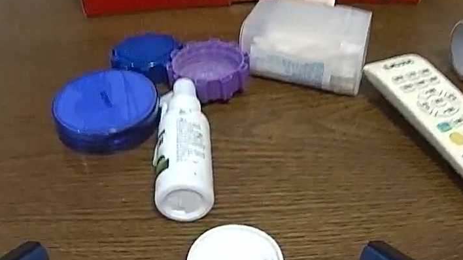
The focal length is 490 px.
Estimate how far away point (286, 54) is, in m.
0.312
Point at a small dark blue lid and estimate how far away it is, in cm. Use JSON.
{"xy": [144, 53], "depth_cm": 33.5}
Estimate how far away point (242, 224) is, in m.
0.236
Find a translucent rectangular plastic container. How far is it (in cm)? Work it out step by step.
Pixel: (314, 44)
Edge pixels: (241, 27), (365, 54)
Size in pixels = √((365 - 241)² + (54 - 27)²) = 127 px
Real size ≈ 8.3 cm
Depth = focal length · real size / size in pixels = 490 · 8.3 / 127 = 32.0 cm
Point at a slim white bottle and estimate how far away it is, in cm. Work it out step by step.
Pixel: (184, 192)
Edge pixels: (154, 150), (210, 149)
Size in pixels = √((210 - 154)² + (150 - 149)²) = 56 px
Real size ≈ 2.8 cm
Depth = focal length · real size / size in pixels = 490 · 2.8 / 56 = 24.5 cm
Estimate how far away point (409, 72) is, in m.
0.298
